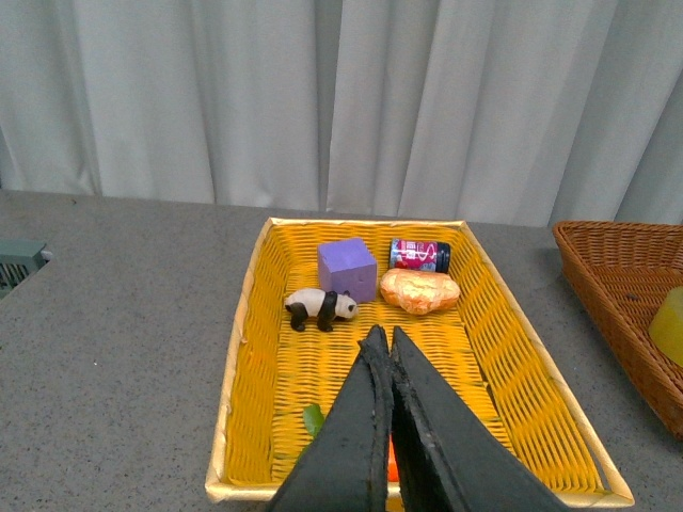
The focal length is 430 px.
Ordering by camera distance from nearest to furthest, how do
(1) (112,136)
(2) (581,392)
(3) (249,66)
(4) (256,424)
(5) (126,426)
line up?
(4) (256,424), (5) (126,426), (2) (581,392), (3) (249,66), (1) (112,136)

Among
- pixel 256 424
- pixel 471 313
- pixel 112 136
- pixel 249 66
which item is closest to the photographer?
pixel 256 424

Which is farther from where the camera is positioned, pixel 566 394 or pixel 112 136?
pixel 112 136

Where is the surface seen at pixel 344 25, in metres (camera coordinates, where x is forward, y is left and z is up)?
(0.563, -0.004, 0.316)

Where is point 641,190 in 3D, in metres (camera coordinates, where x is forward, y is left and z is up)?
(0.718, -0.511, 0.123)

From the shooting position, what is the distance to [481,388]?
1.394 feet

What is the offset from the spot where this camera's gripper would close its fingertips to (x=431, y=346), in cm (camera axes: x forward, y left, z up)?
(37.1, -9.0, -7.4)

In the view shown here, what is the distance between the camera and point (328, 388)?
1.368 feet

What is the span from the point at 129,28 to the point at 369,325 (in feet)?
1.75

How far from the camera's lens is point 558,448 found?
0.33 meters

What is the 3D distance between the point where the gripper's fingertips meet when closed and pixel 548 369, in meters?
0.33

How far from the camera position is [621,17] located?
0.59m

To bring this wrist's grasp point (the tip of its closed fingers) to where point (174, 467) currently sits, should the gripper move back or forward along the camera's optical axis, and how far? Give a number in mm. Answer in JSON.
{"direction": "forward", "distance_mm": 248}

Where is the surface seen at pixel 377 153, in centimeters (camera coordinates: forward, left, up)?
(68.4, -5.7, 17.6)

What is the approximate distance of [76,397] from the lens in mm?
401

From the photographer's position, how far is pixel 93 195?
75.4 cm

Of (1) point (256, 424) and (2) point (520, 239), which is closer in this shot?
(1) point (256, 424)

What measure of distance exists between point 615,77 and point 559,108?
3.83 inches

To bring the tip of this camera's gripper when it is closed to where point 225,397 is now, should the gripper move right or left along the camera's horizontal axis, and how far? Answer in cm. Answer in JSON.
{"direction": "left", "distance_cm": 9.8}

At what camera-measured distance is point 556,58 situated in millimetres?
590

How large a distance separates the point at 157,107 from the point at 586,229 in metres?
0.67

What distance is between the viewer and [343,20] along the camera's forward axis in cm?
56.0

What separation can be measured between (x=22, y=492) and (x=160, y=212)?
469mm

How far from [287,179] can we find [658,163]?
0.61 meters

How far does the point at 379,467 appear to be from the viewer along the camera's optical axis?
0.06 meters

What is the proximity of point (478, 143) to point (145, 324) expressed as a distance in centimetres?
54.6
